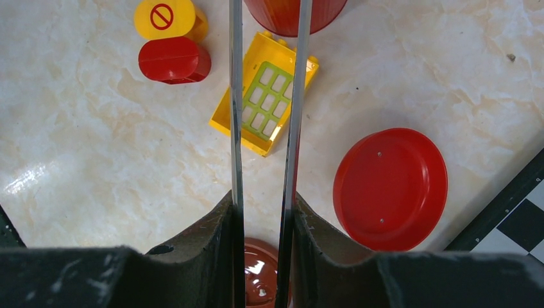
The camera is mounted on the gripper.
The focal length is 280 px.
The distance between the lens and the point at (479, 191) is 263 millimeters.
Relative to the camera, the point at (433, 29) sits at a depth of 253 millimeters.
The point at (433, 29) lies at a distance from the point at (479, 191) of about 158 millimeters.
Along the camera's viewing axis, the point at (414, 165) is 261 millimeters out.
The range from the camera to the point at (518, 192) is 240 millimeters.
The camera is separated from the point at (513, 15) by 241 millimeters.
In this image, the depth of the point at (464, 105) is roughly 256 millimeters.
